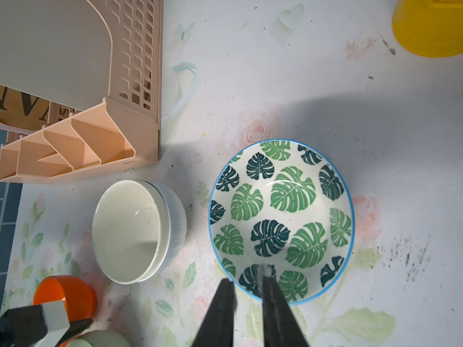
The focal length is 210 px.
How much approach distance remains between the fingertips and the green-leaf bowl near (279,215)? Tell me briefly.
Estimated 0.115m.
Left or right of the claw is the green-leaf bowl near (279,215)? Tell me briefly.
Right!
Operator here: in the gripper camera, should I jog up or down to aim at the yellow pencil cup near (459,13)? Tell me briefly.
Up, in the camera frame.
I need to know whether the cream bowl near (126,231) is less than 0.12m from the hand's fingertips.
no
Tell me whether the yellow pencil cup near (459,13) sits left of the fingers.
no
